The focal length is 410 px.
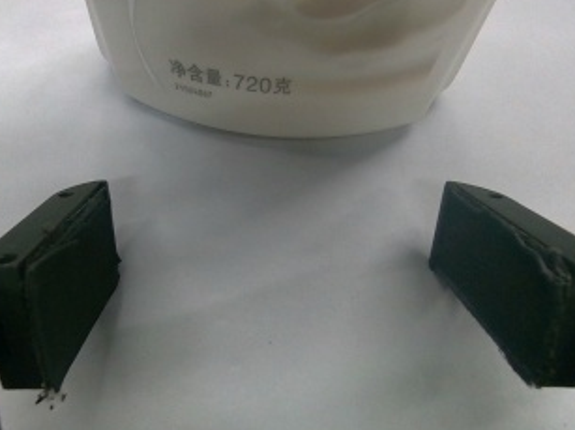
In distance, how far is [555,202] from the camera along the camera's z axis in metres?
0.119

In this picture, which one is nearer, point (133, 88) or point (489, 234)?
point (489, 234)

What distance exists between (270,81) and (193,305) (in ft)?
0.186

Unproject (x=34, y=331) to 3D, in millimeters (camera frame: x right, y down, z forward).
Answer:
(-39, 18, 59)

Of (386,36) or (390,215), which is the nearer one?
(386,36)

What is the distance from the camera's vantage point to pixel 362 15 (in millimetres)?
81

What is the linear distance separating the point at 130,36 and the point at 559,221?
0.119m

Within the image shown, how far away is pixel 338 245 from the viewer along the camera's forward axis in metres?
0.108

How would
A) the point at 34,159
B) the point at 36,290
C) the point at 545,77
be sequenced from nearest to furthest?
the point at 36,290, the point at 34,159, the point at 545,77

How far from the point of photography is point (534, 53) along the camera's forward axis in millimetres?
142

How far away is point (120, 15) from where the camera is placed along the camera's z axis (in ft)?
0.285

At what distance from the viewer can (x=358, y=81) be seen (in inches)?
3.84

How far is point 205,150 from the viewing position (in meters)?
0.115

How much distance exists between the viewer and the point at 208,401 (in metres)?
0.089

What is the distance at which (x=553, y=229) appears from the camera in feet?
0.232

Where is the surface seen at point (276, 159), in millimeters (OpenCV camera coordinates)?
(-4, -16, 116)

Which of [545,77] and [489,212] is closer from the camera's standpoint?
[489,212]

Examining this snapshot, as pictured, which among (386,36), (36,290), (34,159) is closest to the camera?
(36,290)

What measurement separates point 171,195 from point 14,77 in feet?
0.222

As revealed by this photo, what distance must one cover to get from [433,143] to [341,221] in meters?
0.039

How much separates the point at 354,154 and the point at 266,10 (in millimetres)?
52

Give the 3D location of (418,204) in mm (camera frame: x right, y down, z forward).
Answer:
(35, -3, 115)

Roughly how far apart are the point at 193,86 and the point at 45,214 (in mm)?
47
